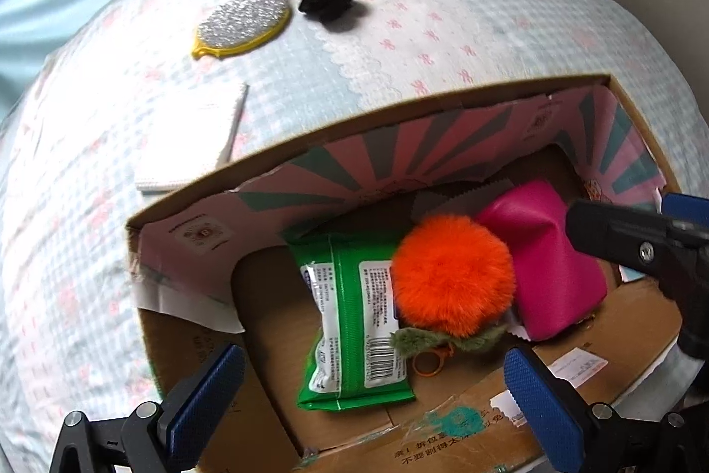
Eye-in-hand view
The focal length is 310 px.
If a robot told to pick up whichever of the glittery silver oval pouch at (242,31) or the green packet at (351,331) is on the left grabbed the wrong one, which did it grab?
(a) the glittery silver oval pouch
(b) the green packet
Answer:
(b)
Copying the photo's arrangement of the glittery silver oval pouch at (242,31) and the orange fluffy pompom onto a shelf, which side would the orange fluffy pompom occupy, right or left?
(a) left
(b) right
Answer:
(b)
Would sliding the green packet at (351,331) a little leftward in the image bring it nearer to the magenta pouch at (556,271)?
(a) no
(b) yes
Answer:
(a)
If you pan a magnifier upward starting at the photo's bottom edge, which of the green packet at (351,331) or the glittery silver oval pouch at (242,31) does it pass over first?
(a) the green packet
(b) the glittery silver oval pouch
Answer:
(a)
